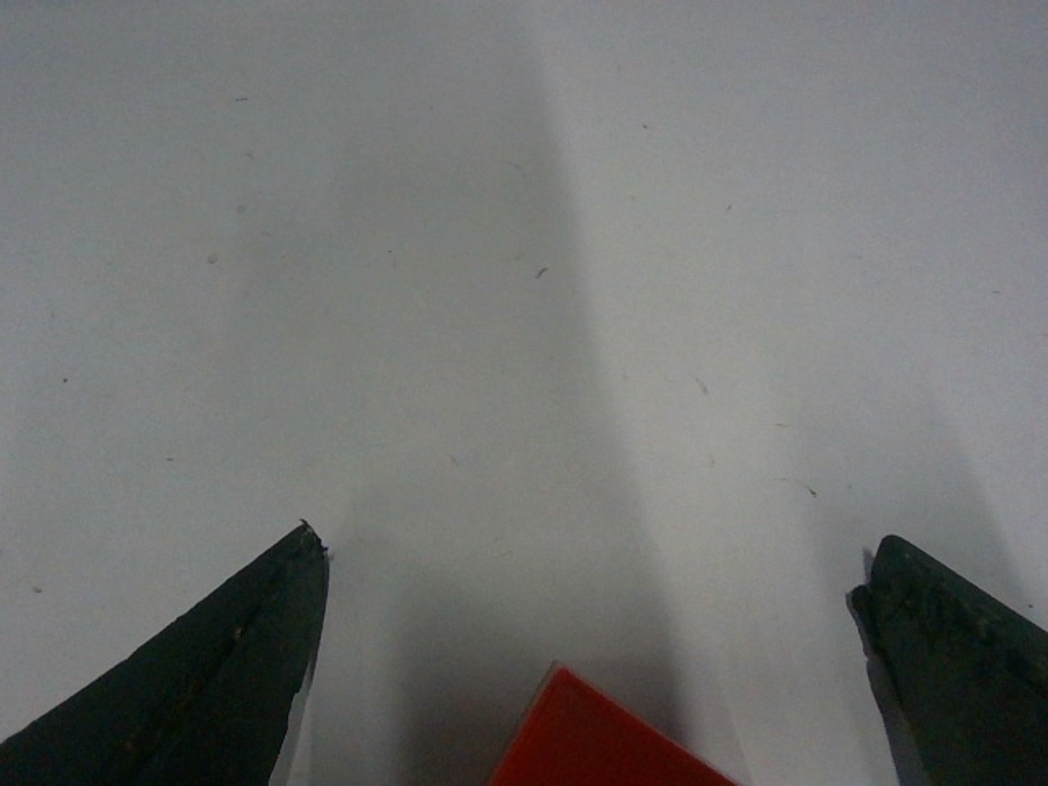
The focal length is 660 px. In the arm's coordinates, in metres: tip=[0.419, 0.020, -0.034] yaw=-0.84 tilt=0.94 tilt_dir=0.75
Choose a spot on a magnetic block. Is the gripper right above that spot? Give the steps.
Magnetic block: pixel (603, 737)
Going straight down, the gripper lands at: (593, 558)
Gap right in the picture ≈ 0.000 m
Gap up in the picture ≈ -0.024 m
Picture right, in the arm's axes = (cos(yaw), sin(yaw)) = (cos(-0.84), sin(-0.84)) = (0.667, -0.745)
Picture up, in the arm's axes = (-sin(yaw), cos(yaw)) = (0.745, 0.667)
Move = gap right · picture right + gap up · picture up = 0.000 · (0.667, -0.745) + (-0.024) · (0.745, 0.667) = (-0.018, -0.016) m
New position = tip + move = (0.419, 0.020) + (-0.018, -0.016) = (0.401, 0.004) m
Length of the move = √((-0.018)² + (-0.016)²) = 0.024 m
Lined up (within 0.02 m)? 0.024 ≥ 0.02, so no
